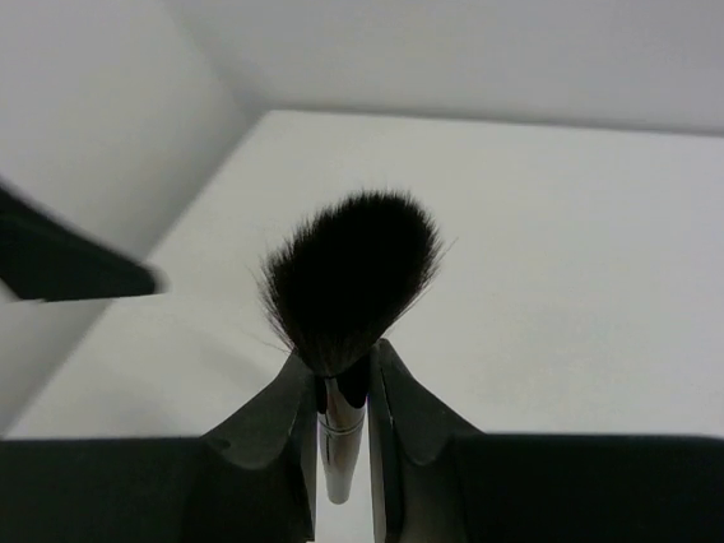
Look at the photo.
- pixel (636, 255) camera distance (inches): 15
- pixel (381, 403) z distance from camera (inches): 4
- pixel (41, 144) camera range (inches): 25
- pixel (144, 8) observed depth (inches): 27
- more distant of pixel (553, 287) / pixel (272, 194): pixel (272, 194)
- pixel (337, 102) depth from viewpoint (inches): 28
